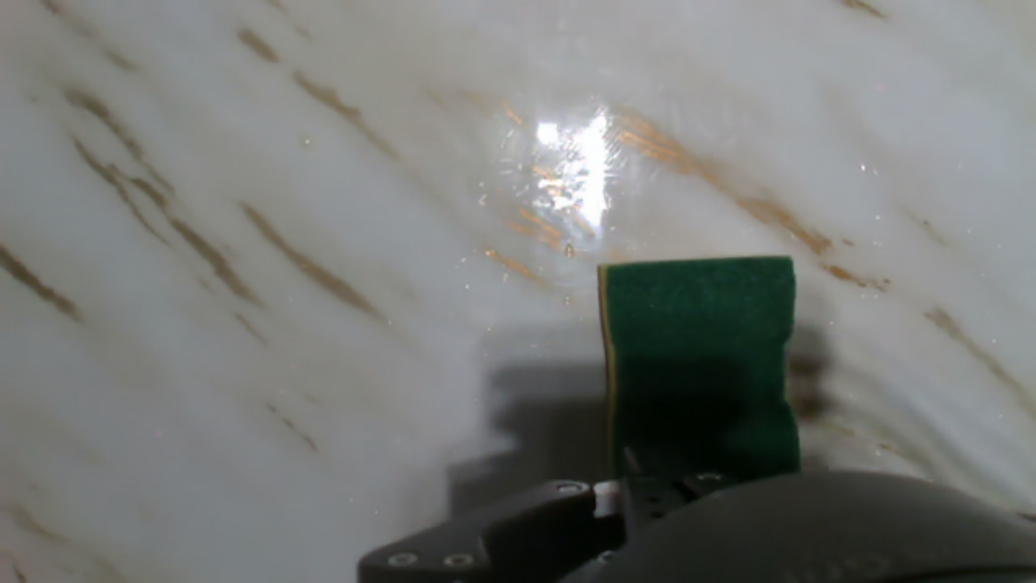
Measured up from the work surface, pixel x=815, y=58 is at 0.000m.
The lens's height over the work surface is 0.306m.
